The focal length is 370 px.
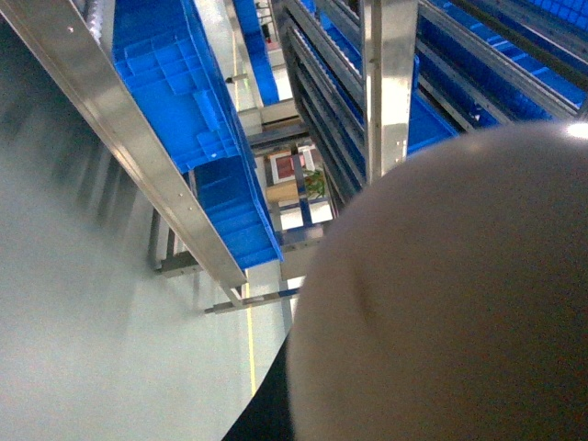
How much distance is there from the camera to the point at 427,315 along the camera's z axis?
0.066 meters

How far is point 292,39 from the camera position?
1.432 m

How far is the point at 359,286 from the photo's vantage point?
77mm

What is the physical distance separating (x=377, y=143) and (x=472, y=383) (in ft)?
2.923

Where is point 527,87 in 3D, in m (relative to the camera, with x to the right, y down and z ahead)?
(0.684, -0.432, 1.117)

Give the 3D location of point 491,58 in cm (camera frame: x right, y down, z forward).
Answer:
(62.5, -56.7, 121.4)

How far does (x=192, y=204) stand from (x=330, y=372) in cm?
94.7

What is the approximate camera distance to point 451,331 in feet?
0.209

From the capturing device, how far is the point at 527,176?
2.82 inches

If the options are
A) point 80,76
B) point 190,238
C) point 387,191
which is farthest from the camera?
point 190,238

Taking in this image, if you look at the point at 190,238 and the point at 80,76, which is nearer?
the point at 80,76

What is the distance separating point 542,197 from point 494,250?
0.047ft

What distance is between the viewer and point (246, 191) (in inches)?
42.30

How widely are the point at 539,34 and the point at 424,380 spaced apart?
126.1cm

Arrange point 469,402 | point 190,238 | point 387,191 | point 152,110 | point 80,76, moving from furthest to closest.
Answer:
point 190,238 → point 152,110 → point 80,76 → point 387,191 → point 469,402

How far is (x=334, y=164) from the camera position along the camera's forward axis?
1.489m

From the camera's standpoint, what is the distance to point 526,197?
0.069 metres

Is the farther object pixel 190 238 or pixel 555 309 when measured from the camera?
pixel 190 238

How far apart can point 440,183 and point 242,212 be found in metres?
1.028

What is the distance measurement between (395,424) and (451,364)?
0.049 ft

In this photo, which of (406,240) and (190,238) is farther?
(190,238)

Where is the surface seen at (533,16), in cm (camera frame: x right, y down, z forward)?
(62.7, -58.2, 100.0)

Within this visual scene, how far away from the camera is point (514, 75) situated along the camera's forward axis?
1.154 metres
